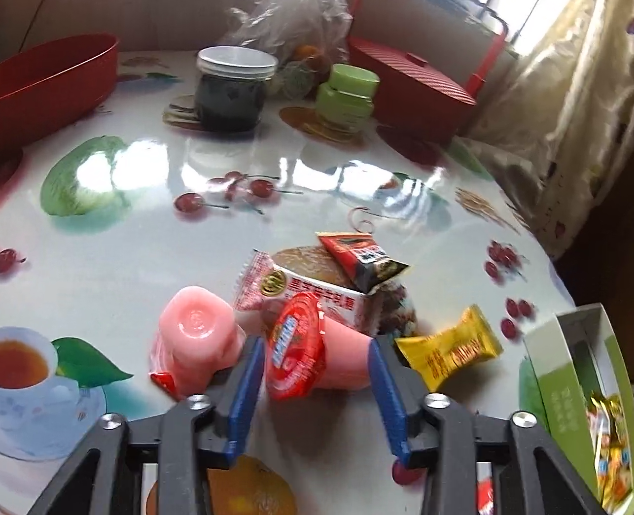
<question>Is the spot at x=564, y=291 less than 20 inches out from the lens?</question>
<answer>Yes</answer>
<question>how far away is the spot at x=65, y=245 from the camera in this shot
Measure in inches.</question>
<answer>I'd estimate 5.1 inches.</answer>
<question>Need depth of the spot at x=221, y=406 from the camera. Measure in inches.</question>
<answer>It's roughly 2.9 inches from the lens.</answer>
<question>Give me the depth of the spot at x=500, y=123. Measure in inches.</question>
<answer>Approximately 22.7 inches.</answer>
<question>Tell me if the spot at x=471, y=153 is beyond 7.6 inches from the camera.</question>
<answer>Yes</answer>
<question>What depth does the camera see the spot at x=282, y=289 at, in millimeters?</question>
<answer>137 millimeters from the camera.</answer>
